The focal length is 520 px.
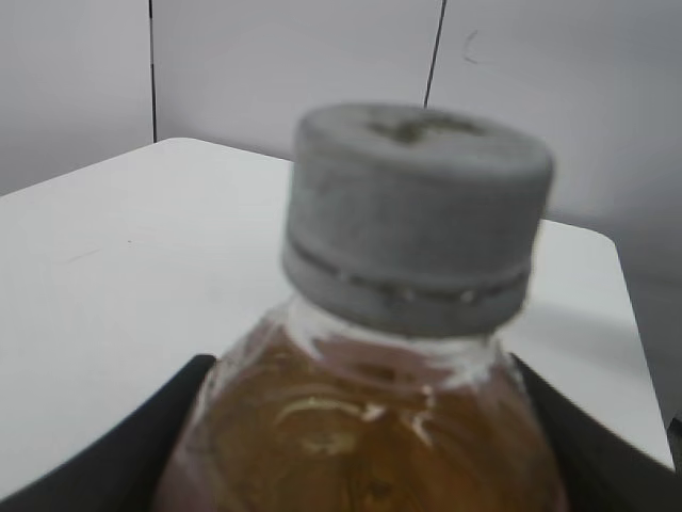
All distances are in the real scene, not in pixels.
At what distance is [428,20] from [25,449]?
46.5 cm

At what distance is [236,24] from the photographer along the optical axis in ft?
1.844

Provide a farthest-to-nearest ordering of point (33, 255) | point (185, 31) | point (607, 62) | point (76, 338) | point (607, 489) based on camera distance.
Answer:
1. point (185, 31)
2. point (607, 62)
3. point (33, 255)
4. point (76, 338)
5. point (607, 489)

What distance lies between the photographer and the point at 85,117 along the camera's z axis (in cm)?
57.9

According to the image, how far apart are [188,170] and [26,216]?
15.9 cm

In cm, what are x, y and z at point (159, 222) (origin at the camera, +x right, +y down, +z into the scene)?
(-14.4, -1.3, 41.7)

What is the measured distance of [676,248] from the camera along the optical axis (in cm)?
50.3

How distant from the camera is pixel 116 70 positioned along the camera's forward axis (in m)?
0.585

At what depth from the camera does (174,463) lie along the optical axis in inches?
3.08

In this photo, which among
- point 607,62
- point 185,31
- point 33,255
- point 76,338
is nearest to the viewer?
point 76,338

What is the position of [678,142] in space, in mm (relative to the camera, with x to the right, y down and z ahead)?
(303, -86, 474)

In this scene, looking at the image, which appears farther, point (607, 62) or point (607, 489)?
point (607, 62)

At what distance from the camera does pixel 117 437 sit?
0.248 ft

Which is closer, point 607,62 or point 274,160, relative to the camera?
point 607,62

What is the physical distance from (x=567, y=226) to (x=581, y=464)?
1.585 feet

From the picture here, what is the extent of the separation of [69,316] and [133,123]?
0.378 m

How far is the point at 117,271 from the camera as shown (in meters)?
0.348

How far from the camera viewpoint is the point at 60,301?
314 millimetres

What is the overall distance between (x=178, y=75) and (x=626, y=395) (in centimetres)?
54.0

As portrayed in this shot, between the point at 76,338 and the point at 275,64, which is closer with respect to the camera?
the point at 76,338

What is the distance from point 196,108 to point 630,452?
0.609m

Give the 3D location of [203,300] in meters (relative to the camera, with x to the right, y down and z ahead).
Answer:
(-0.087, 0.039, 0.332)

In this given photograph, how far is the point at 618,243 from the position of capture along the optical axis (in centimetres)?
52.2
